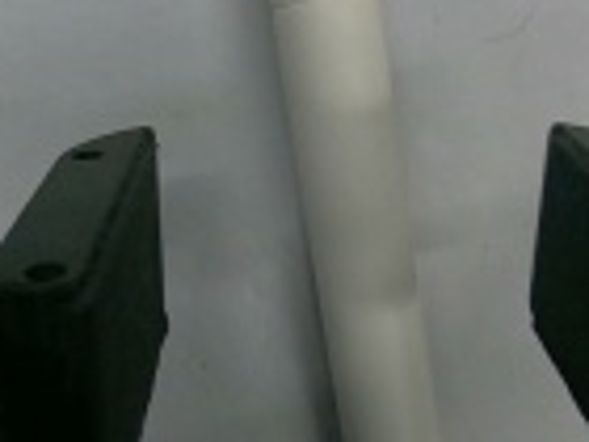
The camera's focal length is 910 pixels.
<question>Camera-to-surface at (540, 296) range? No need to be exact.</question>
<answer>0.10m</answer>
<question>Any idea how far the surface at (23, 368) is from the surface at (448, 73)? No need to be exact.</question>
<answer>0.07m</answer>
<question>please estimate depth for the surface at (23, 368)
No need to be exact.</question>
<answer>0.07m</answer>
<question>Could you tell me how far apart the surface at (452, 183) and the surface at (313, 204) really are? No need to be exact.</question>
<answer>0.02m</answer>
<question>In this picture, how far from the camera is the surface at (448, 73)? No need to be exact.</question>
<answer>0.12m</answer>
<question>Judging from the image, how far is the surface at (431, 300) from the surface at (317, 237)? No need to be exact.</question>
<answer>0.02m</answer>
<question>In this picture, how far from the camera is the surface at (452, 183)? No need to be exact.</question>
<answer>0.13m</answer>
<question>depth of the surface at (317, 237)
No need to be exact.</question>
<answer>0.12m</answer>
